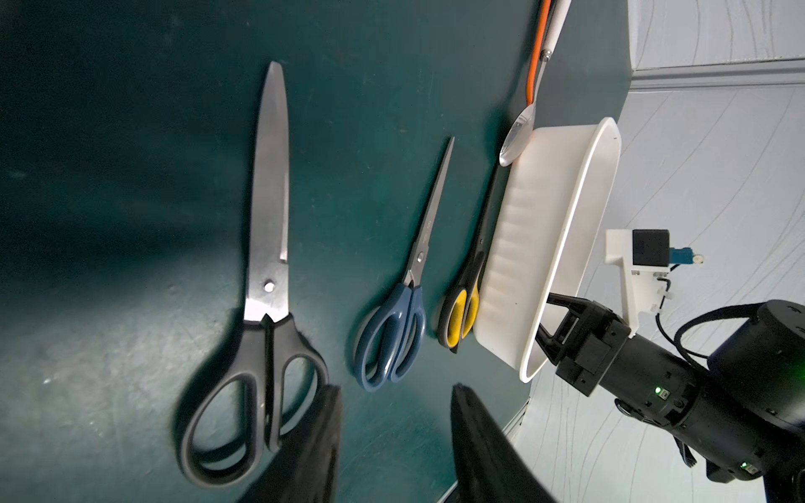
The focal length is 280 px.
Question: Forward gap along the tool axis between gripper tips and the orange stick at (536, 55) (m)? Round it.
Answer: Close to 0.21 m.

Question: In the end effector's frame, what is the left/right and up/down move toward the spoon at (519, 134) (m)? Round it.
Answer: In the gripper's own frame, pointing the fingers straight at the spoon at (519, 134) calls for a shift of 0.10 m right and 0.06 m up.

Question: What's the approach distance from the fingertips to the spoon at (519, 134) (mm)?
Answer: 195 mm ahead.

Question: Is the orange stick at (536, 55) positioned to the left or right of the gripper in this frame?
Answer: I'd say right.

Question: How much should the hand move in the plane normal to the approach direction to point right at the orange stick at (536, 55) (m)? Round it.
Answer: Move the gripper 0.11 m right and 0.11 m up.

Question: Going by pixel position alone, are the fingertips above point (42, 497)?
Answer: Yes.

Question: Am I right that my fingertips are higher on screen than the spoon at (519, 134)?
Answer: No.

